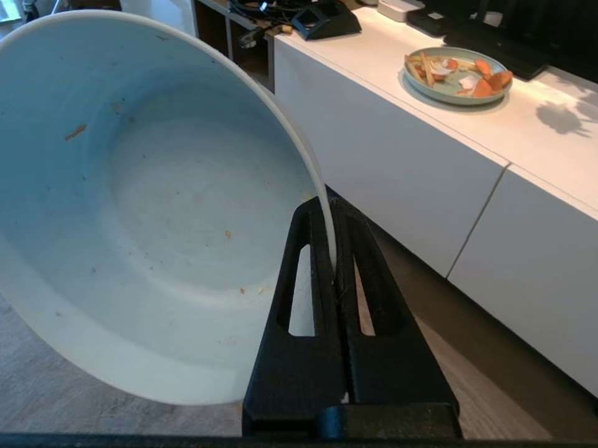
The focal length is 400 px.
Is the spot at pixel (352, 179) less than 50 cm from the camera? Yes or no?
no

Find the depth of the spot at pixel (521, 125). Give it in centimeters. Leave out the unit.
70

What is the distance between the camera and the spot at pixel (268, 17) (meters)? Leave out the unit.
0.94

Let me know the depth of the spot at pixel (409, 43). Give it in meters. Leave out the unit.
0.89

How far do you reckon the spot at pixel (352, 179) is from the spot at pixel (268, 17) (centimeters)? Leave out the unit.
43

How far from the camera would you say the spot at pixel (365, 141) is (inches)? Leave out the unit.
33

